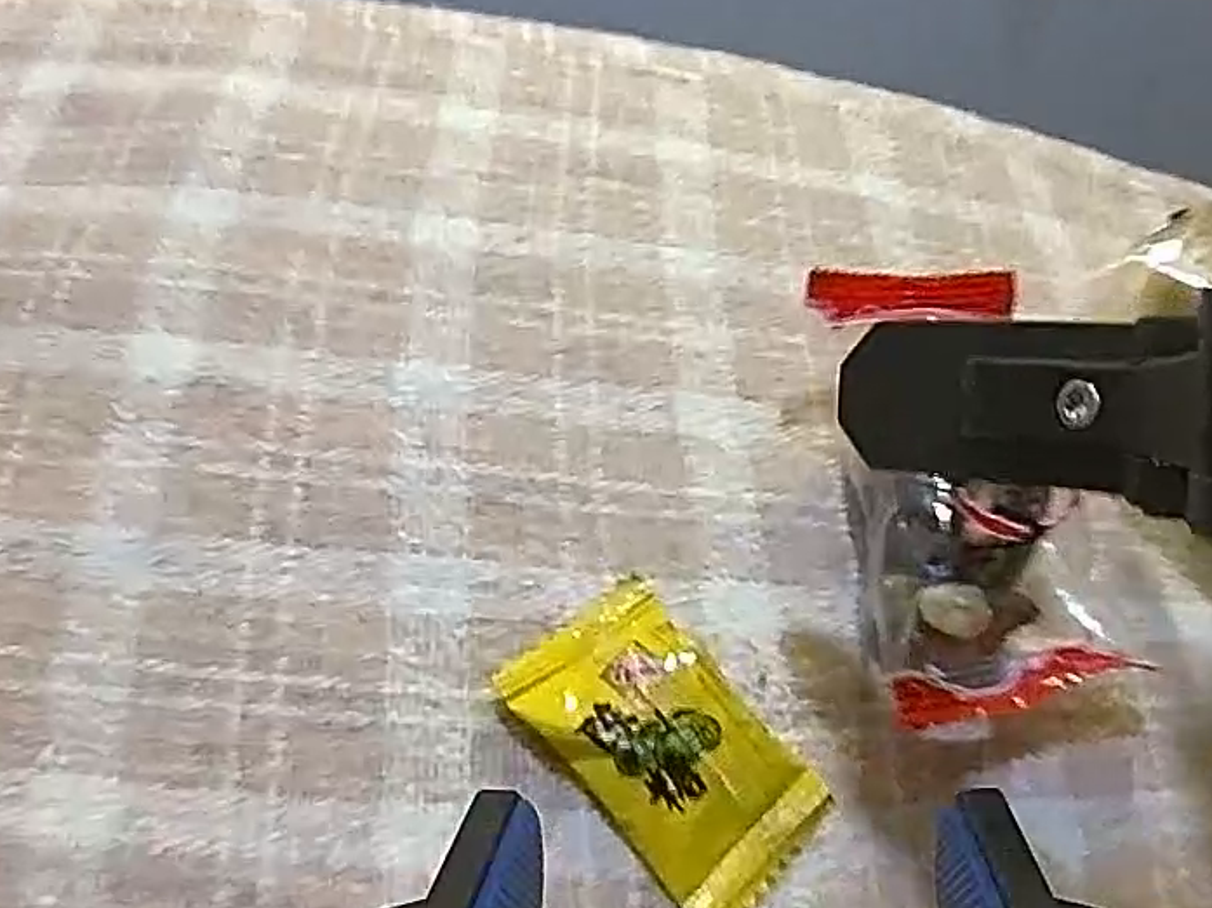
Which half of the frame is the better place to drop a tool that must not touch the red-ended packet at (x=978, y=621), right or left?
left
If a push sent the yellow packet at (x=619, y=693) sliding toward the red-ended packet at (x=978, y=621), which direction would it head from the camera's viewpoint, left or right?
right
